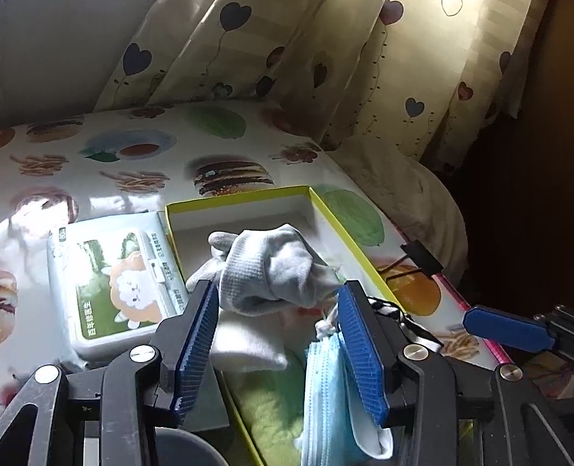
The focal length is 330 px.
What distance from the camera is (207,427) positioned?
170mm

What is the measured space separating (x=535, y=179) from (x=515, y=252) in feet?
0.714

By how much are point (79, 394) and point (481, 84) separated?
933 mm

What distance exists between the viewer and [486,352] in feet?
0.923

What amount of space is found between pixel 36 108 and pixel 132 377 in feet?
1.800

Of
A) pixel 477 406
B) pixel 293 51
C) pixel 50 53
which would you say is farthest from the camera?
pixel 293 51

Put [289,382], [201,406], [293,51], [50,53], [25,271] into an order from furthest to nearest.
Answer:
[293,51], [50,53], [25,271], [289,382], [201,406]

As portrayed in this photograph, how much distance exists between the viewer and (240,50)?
439 millimetres

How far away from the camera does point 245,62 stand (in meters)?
0.467

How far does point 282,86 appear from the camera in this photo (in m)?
0.600

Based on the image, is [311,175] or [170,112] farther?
[170,112]

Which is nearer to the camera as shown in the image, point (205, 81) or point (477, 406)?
point (477, 406)

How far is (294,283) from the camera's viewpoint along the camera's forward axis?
194 millimetres

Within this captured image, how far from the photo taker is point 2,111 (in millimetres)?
367

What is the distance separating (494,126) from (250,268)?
921 mm

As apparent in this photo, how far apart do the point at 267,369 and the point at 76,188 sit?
0.927 feet

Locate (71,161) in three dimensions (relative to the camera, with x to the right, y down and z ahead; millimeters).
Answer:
(-264, -83, 339)

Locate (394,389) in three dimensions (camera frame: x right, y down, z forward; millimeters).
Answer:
(27, 40, 75)

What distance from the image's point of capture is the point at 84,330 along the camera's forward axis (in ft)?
0.499

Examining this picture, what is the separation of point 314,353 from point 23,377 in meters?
0.211

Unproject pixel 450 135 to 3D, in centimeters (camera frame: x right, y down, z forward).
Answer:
(46.2, -26.5, 82.3)

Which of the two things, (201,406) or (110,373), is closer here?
(110,373)

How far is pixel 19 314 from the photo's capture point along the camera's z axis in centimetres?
20.1
